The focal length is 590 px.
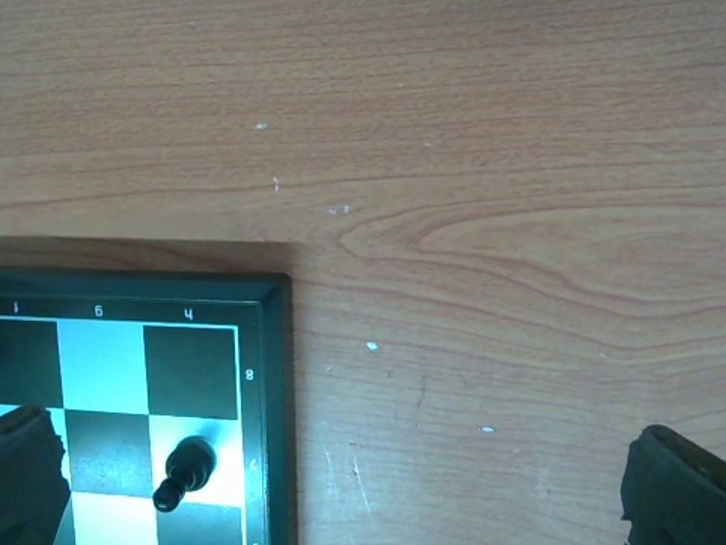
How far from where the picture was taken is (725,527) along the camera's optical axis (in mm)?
72

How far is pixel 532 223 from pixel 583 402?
0.06 meters

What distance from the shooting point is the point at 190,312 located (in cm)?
19.0

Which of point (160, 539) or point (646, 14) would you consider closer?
point (646, 14)

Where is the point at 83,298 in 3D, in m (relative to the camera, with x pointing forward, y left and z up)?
(0.194, 0.094, -0.009)

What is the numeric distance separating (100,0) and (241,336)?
122 mm

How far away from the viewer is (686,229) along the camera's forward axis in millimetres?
184

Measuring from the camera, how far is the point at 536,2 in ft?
0.57

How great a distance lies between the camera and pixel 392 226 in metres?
0.19

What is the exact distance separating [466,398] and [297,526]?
7.9 centimetres

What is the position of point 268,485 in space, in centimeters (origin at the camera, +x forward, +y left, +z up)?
(20.1, 3.2, -7.1)

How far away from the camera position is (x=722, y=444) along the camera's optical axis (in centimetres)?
19.7

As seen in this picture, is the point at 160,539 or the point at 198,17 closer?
the point at 198,17

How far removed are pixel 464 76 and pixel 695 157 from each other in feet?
0.24

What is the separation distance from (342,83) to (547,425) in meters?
0.13

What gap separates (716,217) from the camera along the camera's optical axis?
0.18m

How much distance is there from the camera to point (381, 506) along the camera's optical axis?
215 millimetres

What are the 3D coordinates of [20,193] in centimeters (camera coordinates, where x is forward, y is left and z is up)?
(20.7, 12.4, 2.9)

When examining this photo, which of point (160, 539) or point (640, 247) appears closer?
point (640, 247)

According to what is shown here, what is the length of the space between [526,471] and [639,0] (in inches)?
6.07

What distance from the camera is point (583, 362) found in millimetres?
196
